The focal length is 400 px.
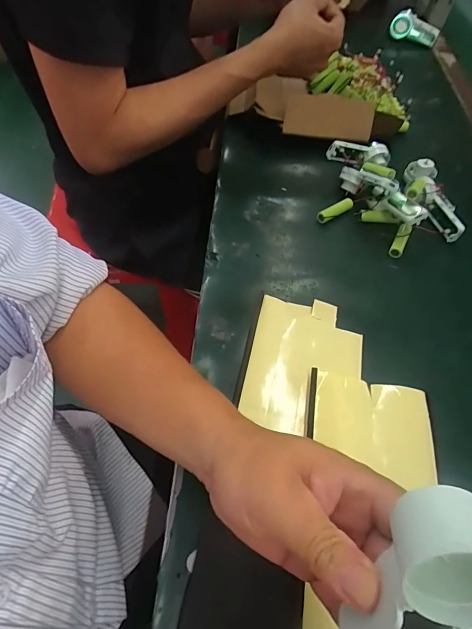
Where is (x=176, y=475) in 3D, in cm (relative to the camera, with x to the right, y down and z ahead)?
(-4.6, 12.4, 30.4)

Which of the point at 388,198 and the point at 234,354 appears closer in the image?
the point at 234,354

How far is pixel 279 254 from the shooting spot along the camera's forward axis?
0.462 metres

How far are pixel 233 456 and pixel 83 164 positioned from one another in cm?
43.4

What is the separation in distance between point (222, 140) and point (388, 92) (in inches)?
10.63

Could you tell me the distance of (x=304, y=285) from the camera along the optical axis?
0.427m

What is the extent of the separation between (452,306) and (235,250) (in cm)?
24.7

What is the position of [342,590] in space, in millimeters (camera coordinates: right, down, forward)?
(45, 118, 169)

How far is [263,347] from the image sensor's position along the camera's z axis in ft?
1.208

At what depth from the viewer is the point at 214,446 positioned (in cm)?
23.3

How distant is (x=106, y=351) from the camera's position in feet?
0.945

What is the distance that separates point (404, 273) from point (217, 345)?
0.234m

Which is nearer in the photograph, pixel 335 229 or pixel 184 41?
pixel 335 229

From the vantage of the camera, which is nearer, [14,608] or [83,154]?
[14,608]

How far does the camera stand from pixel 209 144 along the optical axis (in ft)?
2.118

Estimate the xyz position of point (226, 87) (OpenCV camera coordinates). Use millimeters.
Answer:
(-12, -289, 504)

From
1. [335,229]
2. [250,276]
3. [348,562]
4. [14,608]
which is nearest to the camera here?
[348,562]

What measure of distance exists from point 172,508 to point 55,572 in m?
0.084

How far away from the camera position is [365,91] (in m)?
0.573

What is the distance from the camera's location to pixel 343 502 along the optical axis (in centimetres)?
19.8

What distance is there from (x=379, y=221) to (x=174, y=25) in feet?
1.237

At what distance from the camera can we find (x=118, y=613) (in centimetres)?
31.5

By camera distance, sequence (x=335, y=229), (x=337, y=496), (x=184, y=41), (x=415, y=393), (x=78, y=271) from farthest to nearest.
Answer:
1. (x=184, y=41)
2. (x=335, y=229)
3. (x=415, y=393)
4. (x=78, y=271)
5. (x=337, y=496)
